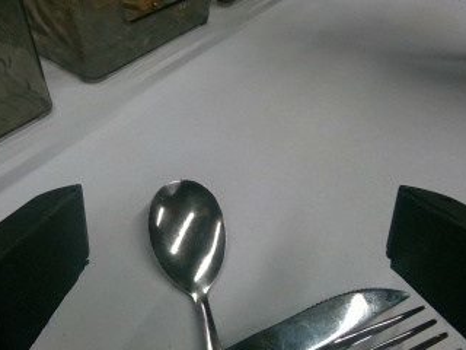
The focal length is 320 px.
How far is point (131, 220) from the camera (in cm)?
15.4
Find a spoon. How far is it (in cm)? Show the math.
Location: (185, 216)
Edge pixels: (160, 264), (220, 264)
Span in pixels = 220 - 160 = 60 px
True span ~ 2.6 cm
Distance = focal length * true span / span in pixels = 320 * 2.6 / 60 = 13.9 cm
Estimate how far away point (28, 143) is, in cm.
17.8
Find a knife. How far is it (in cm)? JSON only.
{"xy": [338, 315], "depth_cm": 13.2}
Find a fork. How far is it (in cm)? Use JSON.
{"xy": [382, 324], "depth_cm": 13.3}
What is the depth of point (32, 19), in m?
0.212
